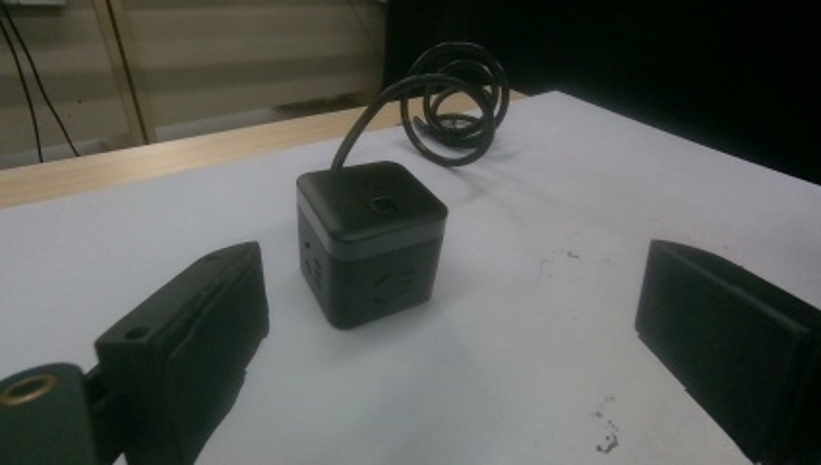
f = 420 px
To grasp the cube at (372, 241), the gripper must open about 7cm.
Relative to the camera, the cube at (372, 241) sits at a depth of 18cm.
